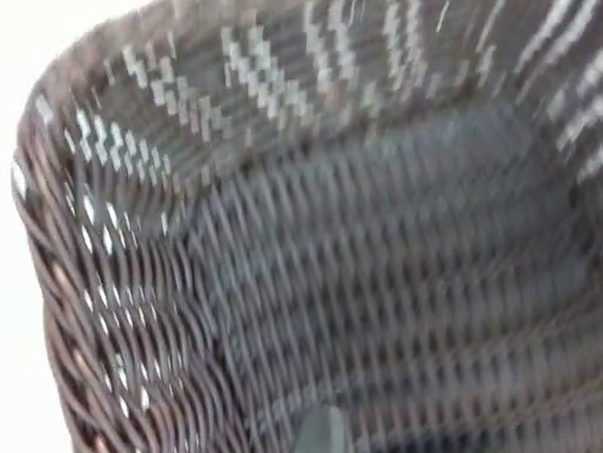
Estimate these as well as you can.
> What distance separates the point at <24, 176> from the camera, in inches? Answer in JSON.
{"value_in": 7.8}
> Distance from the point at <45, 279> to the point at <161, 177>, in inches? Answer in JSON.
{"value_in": 2.2}
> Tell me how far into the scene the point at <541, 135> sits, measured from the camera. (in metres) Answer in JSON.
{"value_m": 0.237}
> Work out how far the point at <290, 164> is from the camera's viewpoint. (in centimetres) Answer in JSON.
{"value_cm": 24.6}
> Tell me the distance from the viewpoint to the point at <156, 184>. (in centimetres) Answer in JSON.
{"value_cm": 23.4}
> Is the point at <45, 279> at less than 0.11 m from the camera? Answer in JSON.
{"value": false}
